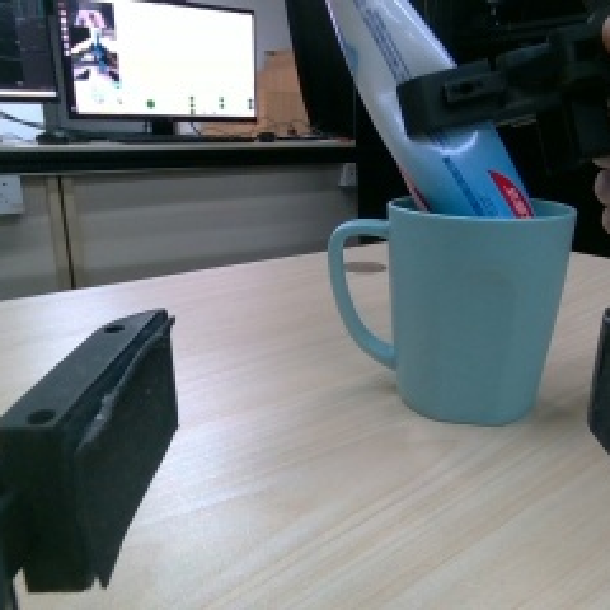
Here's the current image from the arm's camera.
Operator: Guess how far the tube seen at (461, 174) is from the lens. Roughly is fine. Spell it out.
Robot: twenty-four centimetres
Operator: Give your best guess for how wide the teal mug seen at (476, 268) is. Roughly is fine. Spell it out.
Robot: eleven centimetres
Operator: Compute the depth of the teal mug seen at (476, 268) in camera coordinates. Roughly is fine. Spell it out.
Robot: twenty-three centimetres
